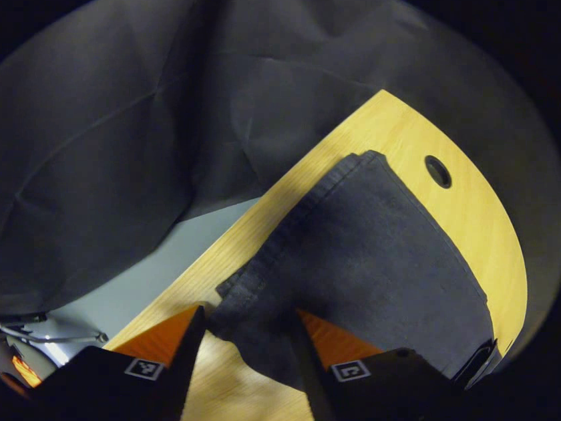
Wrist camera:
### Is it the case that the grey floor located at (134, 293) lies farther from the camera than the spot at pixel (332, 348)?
yes

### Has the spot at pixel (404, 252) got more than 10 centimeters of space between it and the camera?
yes

